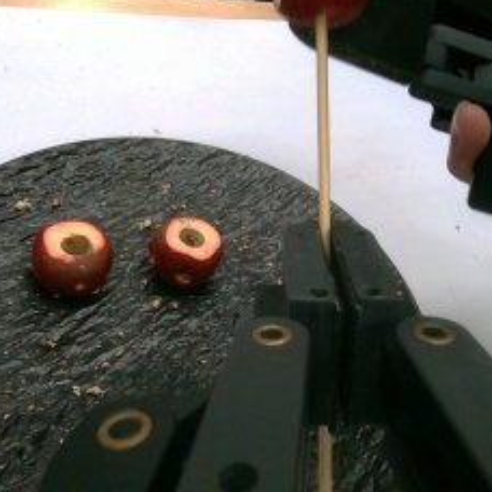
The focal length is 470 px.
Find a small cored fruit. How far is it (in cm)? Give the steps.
Position in the image: (72, 244)
Opposite edges: (73, 221), (73, 296)
Size in the image = 296 - 221 = 75 px
True size ≈ 2.9 cm
Distance from the camera = focal length · true size / size in the image = 470 · 2.9 / 75 = 18.2 cm
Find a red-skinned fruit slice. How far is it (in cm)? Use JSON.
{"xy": [309, 1], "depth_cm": 9.8}
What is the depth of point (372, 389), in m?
0.077
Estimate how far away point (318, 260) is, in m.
0.090
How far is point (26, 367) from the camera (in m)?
0.156
